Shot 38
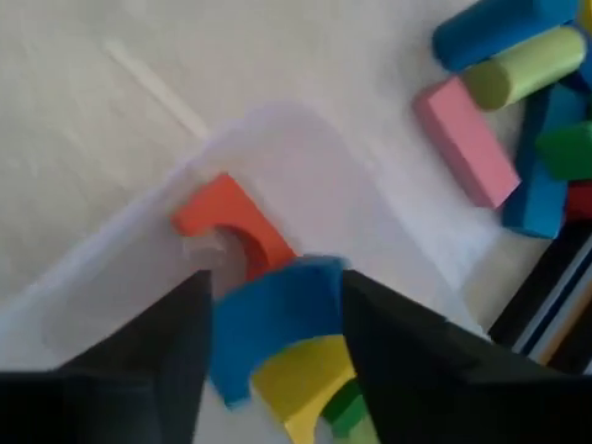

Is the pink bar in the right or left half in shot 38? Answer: Right.
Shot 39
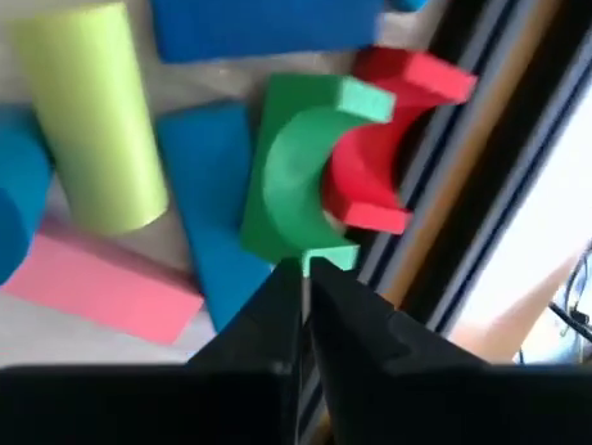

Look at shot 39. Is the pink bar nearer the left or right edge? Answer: Left.
